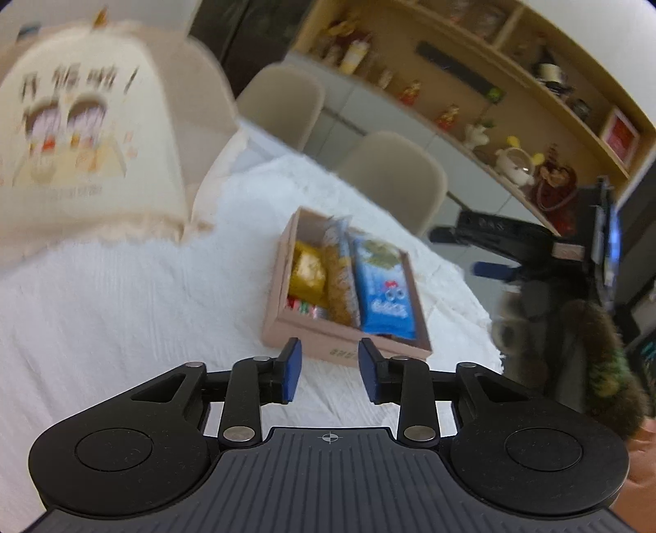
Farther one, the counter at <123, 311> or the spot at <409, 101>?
Looks like the spot at <409, 101>.

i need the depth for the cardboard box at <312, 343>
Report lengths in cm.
33.6 centimeters or so.

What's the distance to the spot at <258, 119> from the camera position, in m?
Somewhere near 1.261 meters.

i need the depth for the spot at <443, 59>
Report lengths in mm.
Depth: 1150 millimeters.

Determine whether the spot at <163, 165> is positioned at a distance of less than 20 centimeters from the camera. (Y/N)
N

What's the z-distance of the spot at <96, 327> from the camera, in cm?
Depth: 24.7 centimeters.

